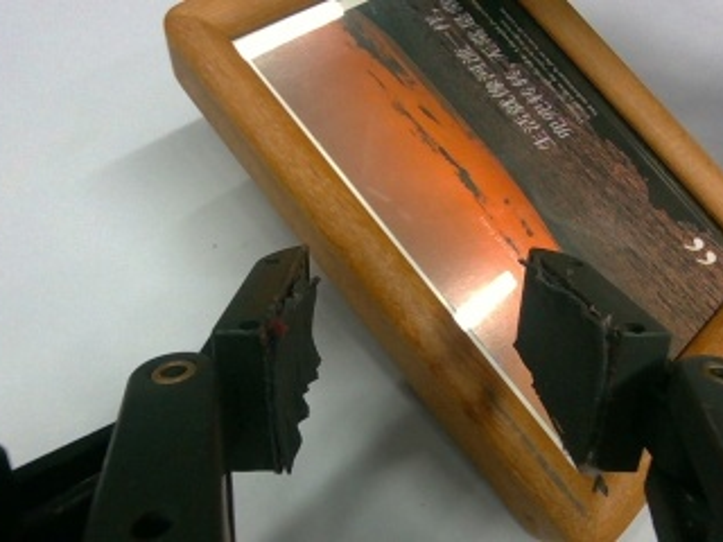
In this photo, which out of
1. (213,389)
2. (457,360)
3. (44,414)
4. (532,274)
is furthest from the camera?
(44,414)

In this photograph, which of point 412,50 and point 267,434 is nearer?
point 267,434

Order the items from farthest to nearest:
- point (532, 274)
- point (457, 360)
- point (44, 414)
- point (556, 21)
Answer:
1. point (556, 21)
2. point (44, 414)
3. point (457, 360)
4. point (532, 274)

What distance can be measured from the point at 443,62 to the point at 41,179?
14.6 centimetres

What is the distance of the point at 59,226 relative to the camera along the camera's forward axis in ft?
0.553

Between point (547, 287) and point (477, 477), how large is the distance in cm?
7.0

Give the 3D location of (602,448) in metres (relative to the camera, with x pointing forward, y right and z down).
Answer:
(0.076, 0.038, 0.028)

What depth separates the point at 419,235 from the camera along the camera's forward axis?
0.416ft

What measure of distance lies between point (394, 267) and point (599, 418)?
58 millimetres

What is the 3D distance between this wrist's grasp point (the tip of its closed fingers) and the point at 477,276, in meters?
0.023

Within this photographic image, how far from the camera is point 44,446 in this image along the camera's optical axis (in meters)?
0.134

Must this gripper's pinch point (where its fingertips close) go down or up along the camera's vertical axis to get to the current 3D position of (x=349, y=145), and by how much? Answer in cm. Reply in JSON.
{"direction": "up", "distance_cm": 4.1}

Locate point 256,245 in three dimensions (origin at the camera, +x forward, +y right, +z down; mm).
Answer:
(168, -36, -9)

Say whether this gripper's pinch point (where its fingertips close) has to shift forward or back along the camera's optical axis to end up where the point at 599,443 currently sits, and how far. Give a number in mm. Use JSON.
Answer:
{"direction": "back", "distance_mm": 37}

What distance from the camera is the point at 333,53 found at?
0.141m

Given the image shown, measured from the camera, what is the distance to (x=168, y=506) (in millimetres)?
49

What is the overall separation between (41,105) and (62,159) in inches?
1.28

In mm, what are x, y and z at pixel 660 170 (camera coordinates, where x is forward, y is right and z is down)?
(152, 94, -32)

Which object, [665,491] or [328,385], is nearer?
[665,491]

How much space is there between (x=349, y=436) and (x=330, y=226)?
0.198 feet

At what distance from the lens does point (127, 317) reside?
0.153 meters

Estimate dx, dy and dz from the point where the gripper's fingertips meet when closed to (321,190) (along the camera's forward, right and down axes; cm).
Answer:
(0.8, -2.2, -2.7)

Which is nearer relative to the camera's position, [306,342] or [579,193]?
[306,342]

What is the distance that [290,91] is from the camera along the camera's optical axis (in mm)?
133

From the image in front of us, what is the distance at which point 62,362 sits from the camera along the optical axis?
145mm

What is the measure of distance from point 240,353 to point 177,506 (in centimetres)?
2.6

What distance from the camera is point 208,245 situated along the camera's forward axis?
0.548 feet
